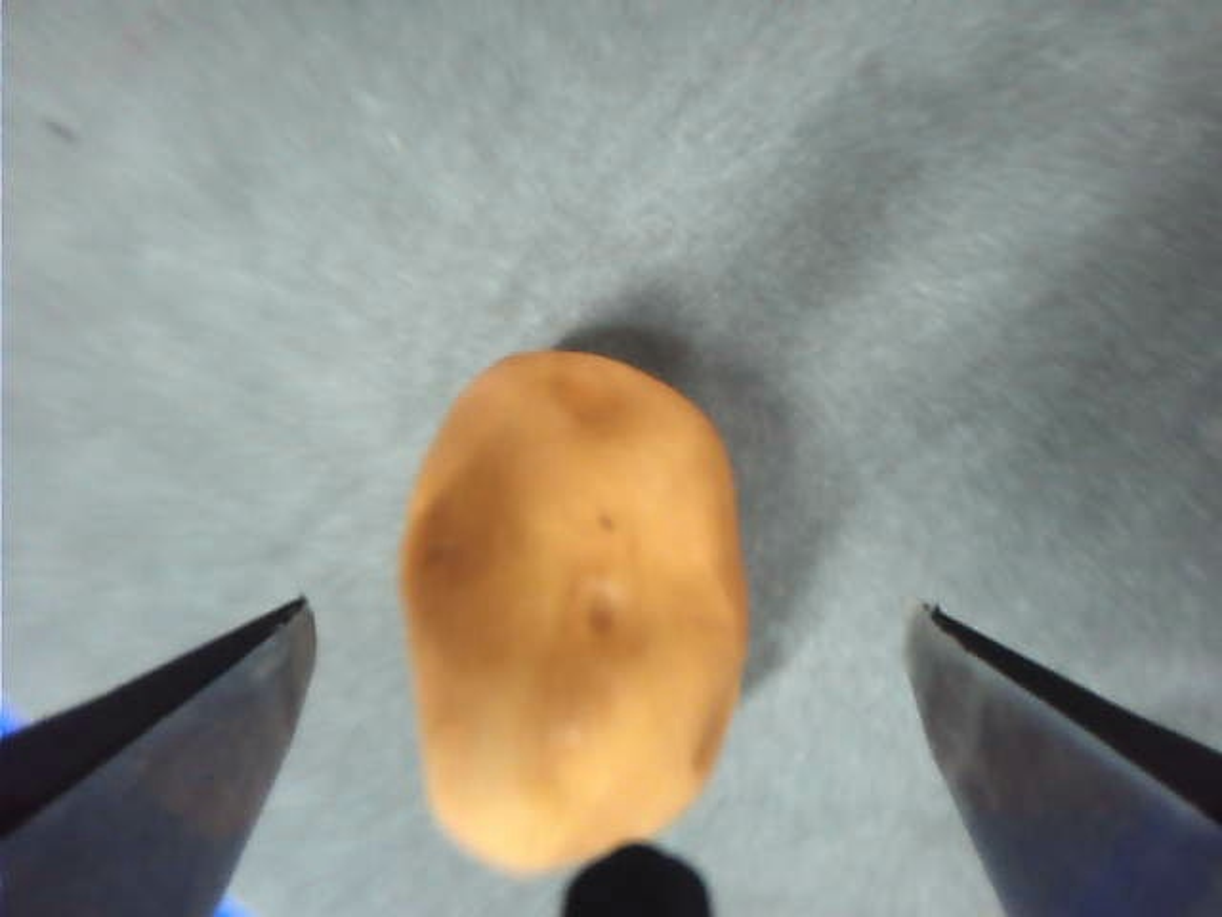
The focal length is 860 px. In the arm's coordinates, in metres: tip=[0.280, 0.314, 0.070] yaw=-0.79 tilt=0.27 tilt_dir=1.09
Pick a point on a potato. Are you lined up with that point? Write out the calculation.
Potato: at (575, 602)
Going straight down, the gripper lands at: (626, 618)
Gap right in the image ≈ -0.008 m
Gap up in the image ≈ 0.002 m
Image right, in the arm's axes = (cos(yaw), sin(yaw)) = (cos(-0.79), sin(-0.79)) = (0.704, -0.710)
Image up, in the arm's axes = (-sin(yaw), cos(yaw)) = (0.710, 0.704)
Move = gap right × image right + gap up × image up = -0.008 × (0.704, -0.710) + 0.002 × (0.710, 0.704) = (-0.004, 0.007) m
New position = tip + move = (0.280, 0.314) + (-0.004, 0.007) = (0.276, 0.321) m
Length of the move = √((-0.004)² + 0.007²) = 0.008 m
Lined up (within 0.02 m)? 0.008 < 0.02, so yes
